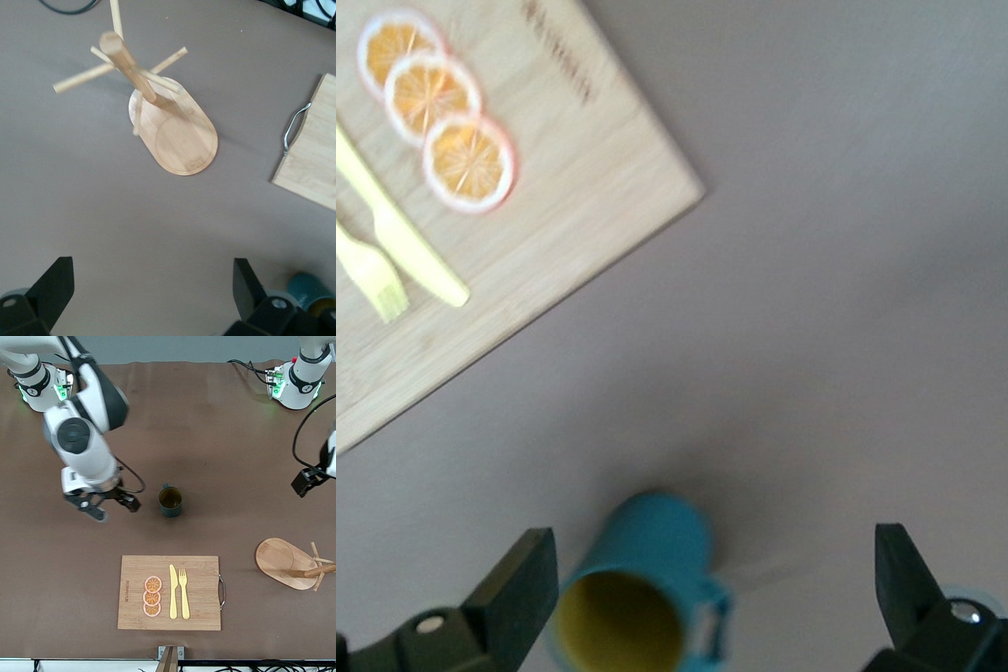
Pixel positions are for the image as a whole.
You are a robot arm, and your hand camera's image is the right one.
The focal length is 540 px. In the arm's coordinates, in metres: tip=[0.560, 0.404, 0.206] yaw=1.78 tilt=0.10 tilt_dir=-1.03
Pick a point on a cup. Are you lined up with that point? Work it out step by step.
Cup: at (637, 595)
Where the gripper would land: (762, 383)
Error right in the image ~ -0.078 m
Error up in the image ~ -0.134 m
Image right, in the arm's axes = (cos(yaw), sin(yaw)) = (cos(1.78), sin(1.78)) = (-0.208, 0.978)
Image up, in the arm's axes = (-sin(yaw), cos(yaw)) = (-0.978, -0.208)
Move = error right * image right + error up * image up = -0.078 * (-0.208, 0.978) + (-0.134) * (-0.978, -0.208) = (0.147, -0.048) m
Target = tip + move = (0.560, 0.404) + (0.147, -0.048) = (0.707, 0.356) m
Distance to move = sqrt(0.147**2 + (-0.048)**2) = 0.155 m
Lined up (within 0.02 m)? 0.155 >= 0.02, so no
